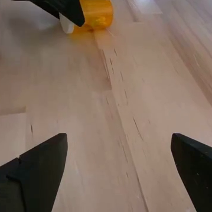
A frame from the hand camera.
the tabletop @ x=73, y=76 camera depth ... 223 mm
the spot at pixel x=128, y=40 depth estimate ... 278 mm
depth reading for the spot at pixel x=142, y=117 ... 201 mm
